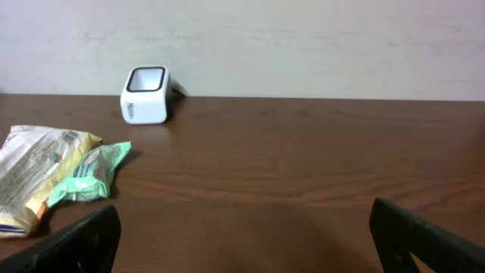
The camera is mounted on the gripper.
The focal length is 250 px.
### With respect to the yellow snack bag located at 42,151, where is the white barcode scanner in depth from the camera: closer or farther?
farther

### Tell me whether the white barcode scanner needs to go down or up in the image to reach the yellow snack bag located at 42,151.
down

### Are the fingers to the left of the yellow snack bag located at 42,151?
no

### To avoid the green packet, does the gripper go right or left?
right

### Picture-wise, does getting the white barcode scanner to the green packet require moving it down or up?
down

